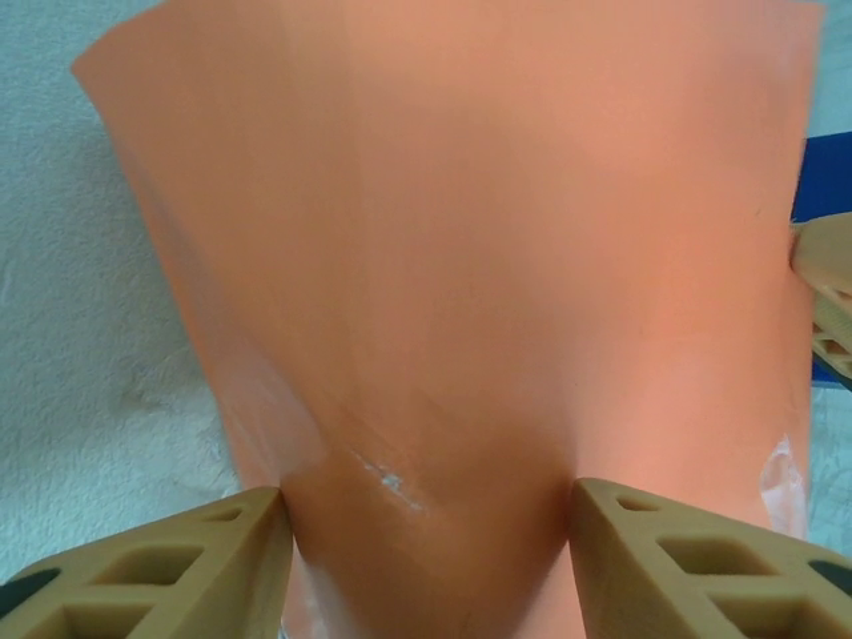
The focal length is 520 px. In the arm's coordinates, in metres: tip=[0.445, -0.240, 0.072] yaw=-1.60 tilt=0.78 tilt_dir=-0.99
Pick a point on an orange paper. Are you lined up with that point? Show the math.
Orange paper: at (471, 240)
Going straight down, the gripper lands at: (425, 505)
Offset right in the image ≈ 0.004 m
Offset up in the image ≈ 0.047 m
Image right, in the arm's axes = (cos(yaw), sin(yaw)) = (cos(-1.60), sin(-1.60)) = (-0.029, -1.000)
Image up, in the arm's axes = (-sin(yaw), cos(yaw)) = (1.000, -0.029)
Move = offset right × image right + offset up × image up = 0.004 × (-0.029, -1.000) + 0.047 × (1.000, -0.029) = (0.047, -0.005) m
Goal = tip + move = (0.445, -0.240) + (0.047, -0.005) = (0.492, -0.245) m
Distance to move = √(0.047² + (-0.005)²) = 0.047 m
Lined up (within 0.02 m)? 0.047 ≥ 0.02, so no
